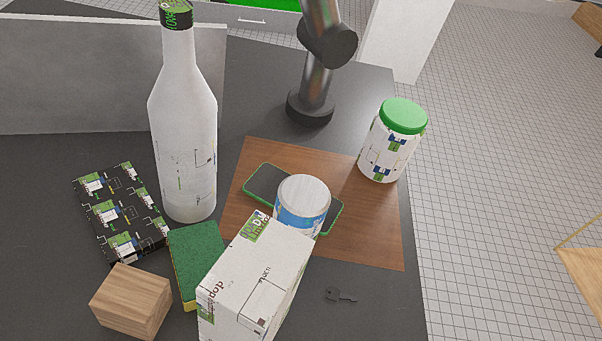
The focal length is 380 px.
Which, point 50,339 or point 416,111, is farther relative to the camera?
point 416,111

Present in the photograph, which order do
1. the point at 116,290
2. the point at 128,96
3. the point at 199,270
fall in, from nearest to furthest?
1. the point at 116,290
2. the point at 199,270
3. the point at 128,96

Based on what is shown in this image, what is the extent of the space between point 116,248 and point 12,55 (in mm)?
265

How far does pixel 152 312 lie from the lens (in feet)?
1.300

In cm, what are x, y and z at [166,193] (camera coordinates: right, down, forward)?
(-17.8, 3.0, 49.7)

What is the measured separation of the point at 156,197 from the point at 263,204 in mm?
158

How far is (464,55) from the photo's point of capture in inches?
94.61

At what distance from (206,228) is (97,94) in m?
0.254

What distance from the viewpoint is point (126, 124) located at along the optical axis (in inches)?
24.20

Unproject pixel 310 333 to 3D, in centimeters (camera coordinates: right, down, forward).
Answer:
(1.2, 20.2, 46.6)

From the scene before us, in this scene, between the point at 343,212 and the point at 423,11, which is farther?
the point at 423,11

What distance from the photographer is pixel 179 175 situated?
1.506 feet

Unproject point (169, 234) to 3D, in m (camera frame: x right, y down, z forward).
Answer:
(-0.169, 0.082, 0.482)

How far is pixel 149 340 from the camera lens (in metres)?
0.424

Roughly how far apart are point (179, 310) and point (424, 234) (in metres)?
1.121

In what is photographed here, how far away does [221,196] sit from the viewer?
0.578 m

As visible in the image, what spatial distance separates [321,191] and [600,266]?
1520mm

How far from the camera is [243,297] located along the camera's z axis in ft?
1.000

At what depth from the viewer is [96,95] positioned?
54.3cm

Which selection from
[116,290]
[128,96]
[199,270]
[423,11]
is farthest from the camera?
[423,11]

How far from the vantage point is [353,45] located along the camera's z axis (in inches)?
24.26

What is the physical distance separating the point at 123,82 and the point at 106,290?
11.25 inches
